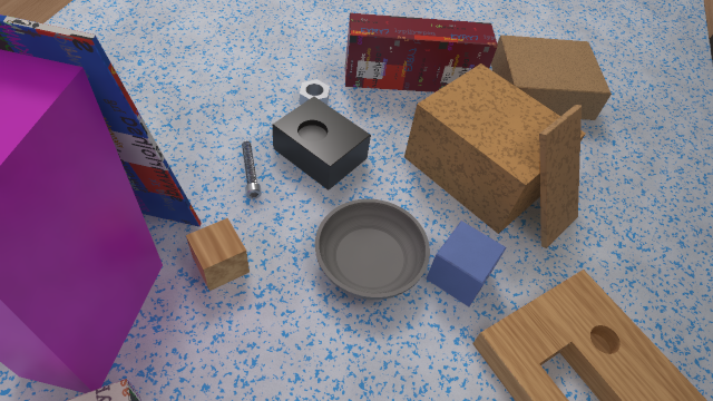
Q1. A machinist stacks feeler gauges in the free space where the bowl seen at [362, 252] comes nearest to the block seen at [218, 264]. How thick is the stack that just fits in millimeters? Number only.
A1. 47

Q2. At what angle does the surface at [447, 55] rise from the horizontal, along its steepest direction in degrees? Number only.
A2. 90

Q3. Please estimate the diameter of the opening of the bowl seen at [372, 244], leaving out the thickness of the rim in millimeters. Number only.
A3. 76

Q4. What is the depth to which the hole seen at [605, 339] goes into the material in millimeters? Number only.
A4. 14

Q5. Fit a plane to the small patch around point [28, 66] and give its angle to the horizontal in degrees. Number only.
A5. 0

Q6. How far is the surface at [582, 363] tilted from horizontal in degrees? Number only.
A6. 89

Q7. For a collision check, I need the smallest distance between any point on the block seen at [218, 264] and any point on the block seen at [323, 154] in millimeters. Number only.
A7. 86

